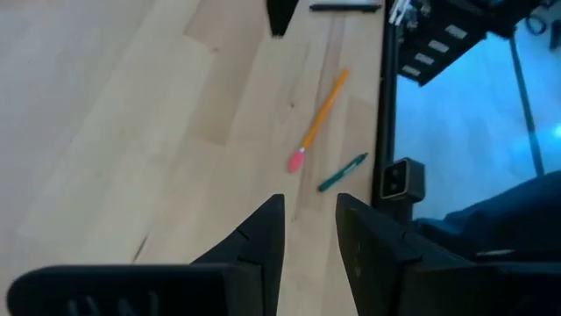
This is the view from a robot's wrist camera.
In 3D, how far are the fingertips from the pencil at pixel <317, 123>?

About 27cm

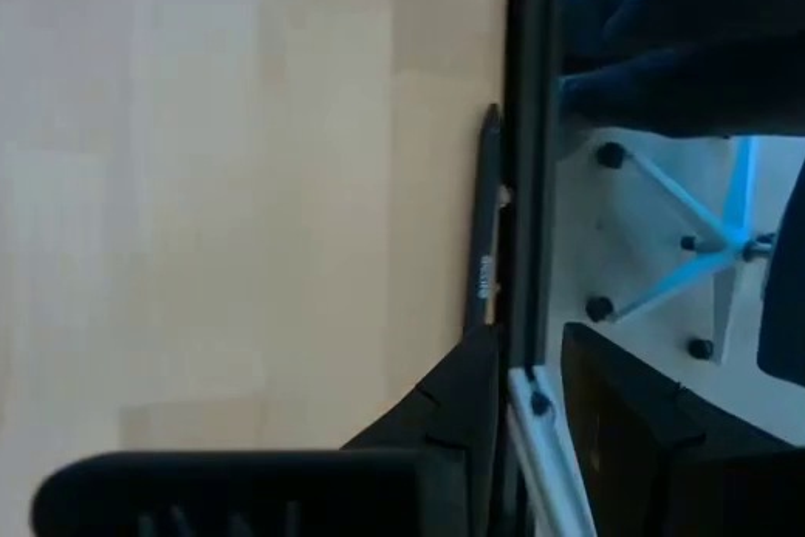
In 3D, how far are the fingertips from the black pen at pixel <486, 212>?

About 12cm

